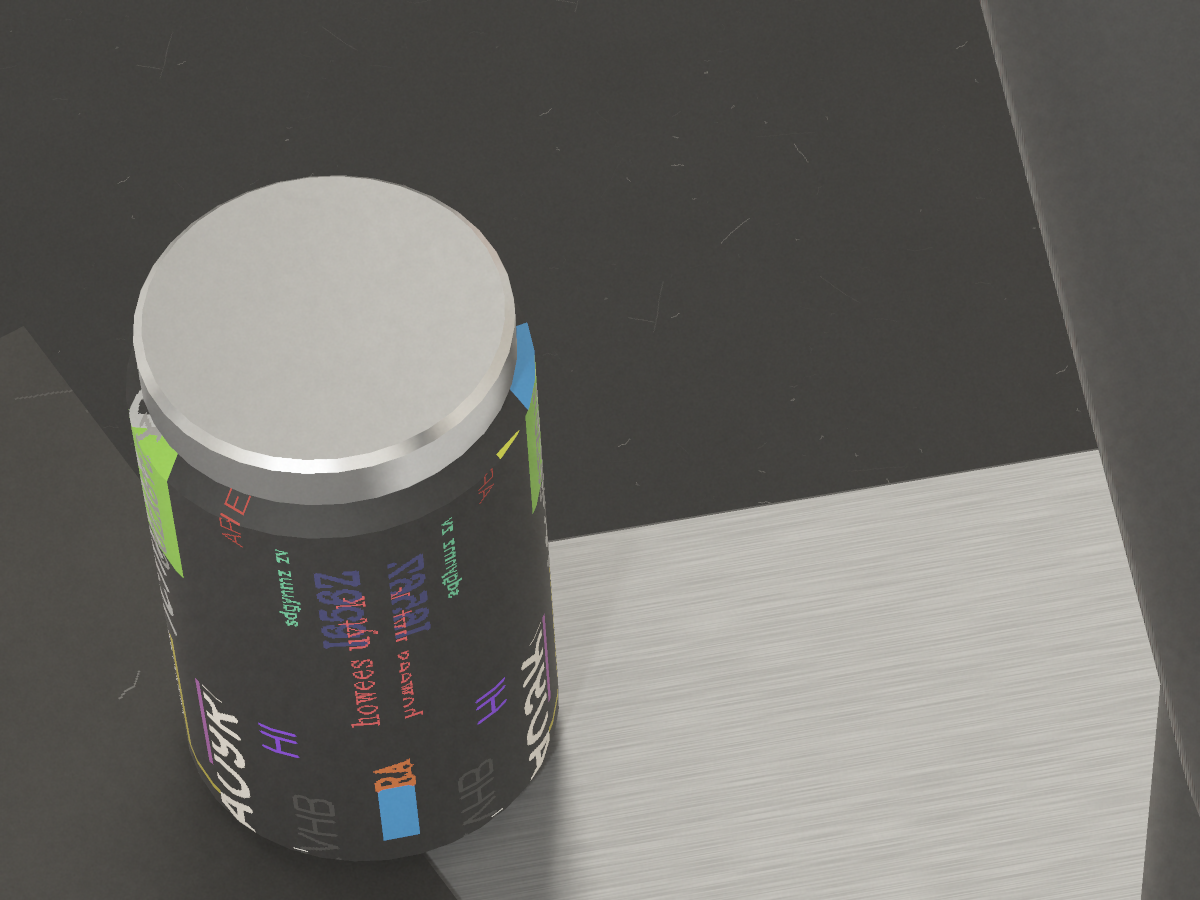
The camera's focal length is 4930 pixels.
(1) Can you tell how far the point at (403,617) is from the camera? I need it in millimeters. Roughly is fine. Format: JSON
Solution: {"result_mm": 1063}
(2) how far away is the jar at (347,515) from the camera in this shot
I need it in millimeters. Roughly is fine. Format: JSON
Solution: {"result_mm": 1036}
(3) Could you work out the distance between the jar at (347,515) and the point at (213,161)? I need it in millimeters. Roughly is fine. Format: JSON
Solution: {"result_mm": 1494}
